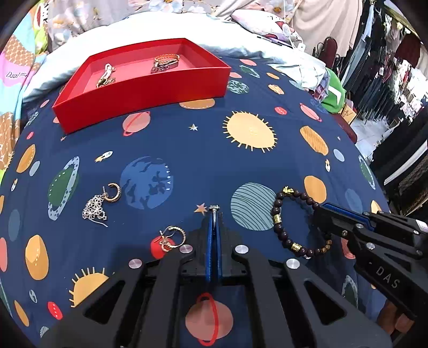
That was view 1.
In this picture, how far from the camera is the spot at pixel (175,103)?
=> Maybe 0.201 m.
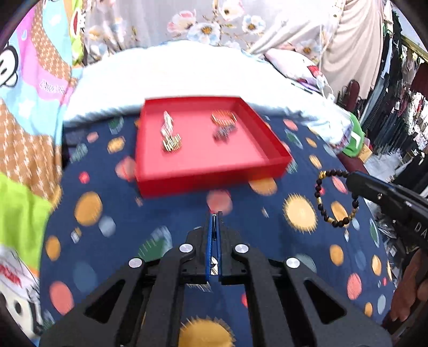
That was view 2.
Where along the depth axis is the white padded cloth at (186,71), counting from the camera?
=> It's 0.516 m away.
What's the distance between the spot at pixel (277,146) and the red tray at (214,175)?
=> Straight line: 0.141 m.
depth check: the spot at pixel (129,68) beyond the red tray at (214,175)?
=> Yep.
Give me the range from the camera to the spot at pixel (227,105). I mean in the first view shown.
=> Close to 0.215 m.
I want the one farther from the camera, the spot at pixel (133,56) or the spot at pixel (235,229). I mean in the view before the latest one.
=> The spot at pixel (133,56) is farther.
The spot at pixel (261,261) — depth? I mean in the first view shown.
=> Depth: 0.067 m.
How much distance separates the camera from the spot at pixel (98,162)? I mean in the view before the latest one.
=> Around 0.139 m.
